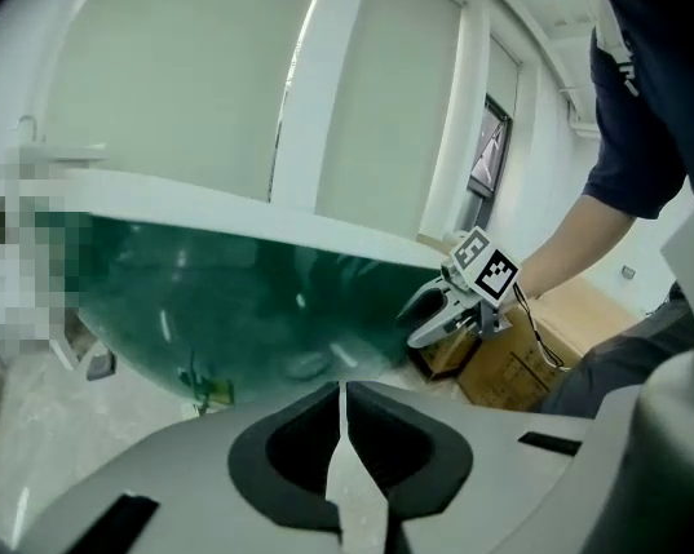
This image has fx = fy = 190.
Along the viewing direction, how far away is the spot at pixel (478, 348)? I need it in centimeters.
About 70.2 cm
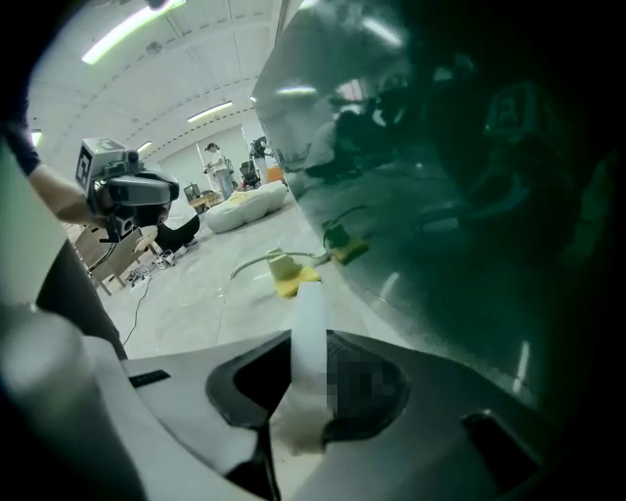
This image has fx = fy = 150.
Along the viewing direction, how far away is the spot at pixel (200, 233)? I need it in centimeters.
About 151.9 cm
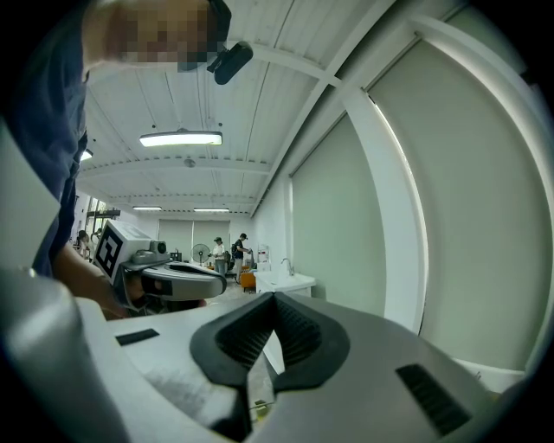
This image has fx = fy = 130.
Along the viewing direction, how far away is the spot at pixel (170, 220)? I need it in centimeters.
About 385.6 cm
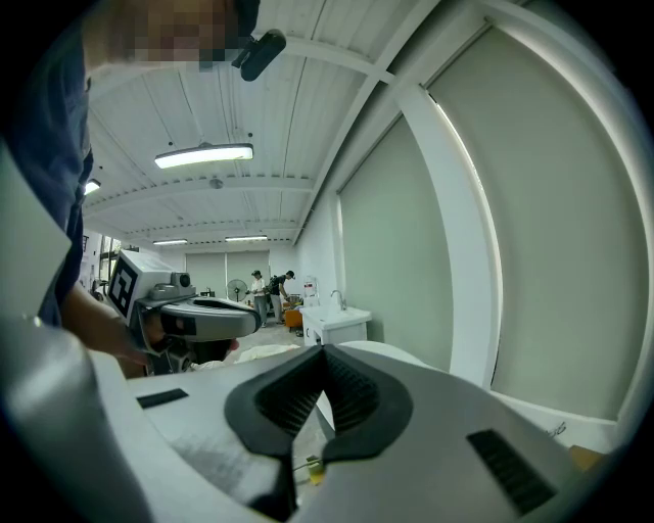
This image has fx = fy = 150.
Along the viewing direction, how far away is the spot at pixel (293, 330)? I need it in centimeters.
About 344.0 cm
